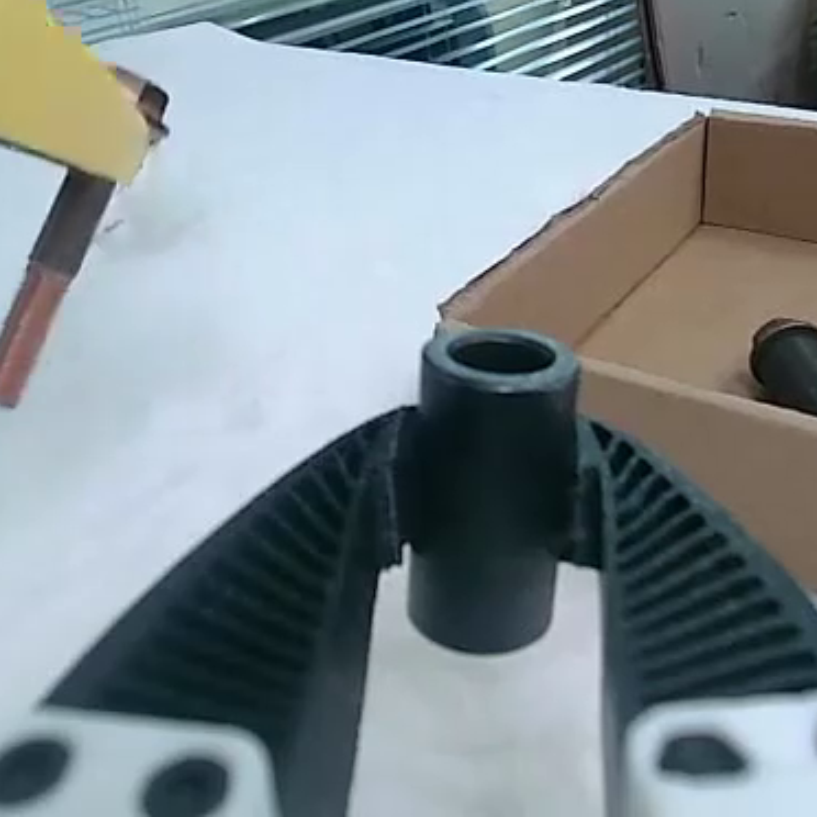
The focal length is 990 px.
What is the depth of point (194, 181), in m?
0.430
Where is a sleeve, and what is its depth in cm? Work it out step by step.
Pixel: (497, 499)
Edges: (490, 330), (490, 653)
Size in pixels = 653 - 330 = 323 px
Real size: about 4.0 cm
Distance from the camera = focal length * real size / size in pixels = 990 * 4.0 / 323 = 12.3 cm
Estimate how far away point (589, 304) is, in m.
0.284
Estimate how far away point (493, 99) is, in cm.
48.8
